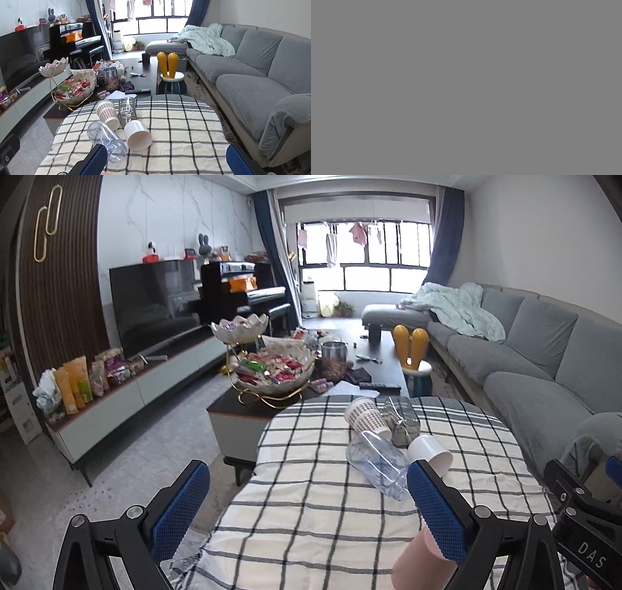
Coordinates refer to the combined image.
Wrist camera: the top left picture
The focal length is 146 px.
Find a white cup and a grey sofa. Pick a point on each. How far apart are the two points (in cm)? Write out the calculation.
White cup: at (138, 134), depth: about 34.9 cm
Grey sofa: at (258, 73), depth: about 124.0 cm
Offset in the image plane: about 107.7 cm
Depth offset = 124.0 - 34.9 = 89.1 cm
Distance = sqrt(offset in the image plane^2 + depth offset^2) = sqrt(107.7^2 + 89.1^2) = 139.8 cm
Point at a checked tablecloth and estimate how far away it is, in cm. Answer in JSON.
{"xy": [183, 167], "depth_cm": 32.2}
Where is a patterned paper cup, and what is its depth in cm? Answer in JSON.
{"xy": [108, 113], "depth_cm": 42.8}
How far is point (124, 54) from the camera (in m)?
3.986
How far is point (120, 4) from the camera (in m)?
3.554
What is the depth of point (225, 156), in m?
0.341
